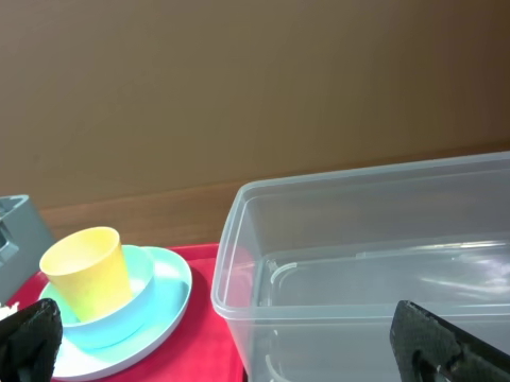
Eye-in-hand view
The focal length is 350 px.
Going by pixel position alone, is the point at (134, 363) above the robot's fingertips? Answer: nope
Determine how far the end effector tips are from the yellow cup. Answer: roughly 9.4 in
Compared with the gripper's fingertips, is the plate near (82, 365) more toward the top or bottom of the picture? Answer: bottom
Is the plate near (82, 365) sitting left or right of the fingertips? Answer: left
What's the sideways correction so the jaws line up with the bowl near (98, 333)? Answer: 4.5 in to the left
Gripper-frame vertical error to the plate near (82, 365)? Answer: 7.8 in down
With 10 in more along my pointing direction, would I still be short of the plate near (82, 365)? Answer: nope
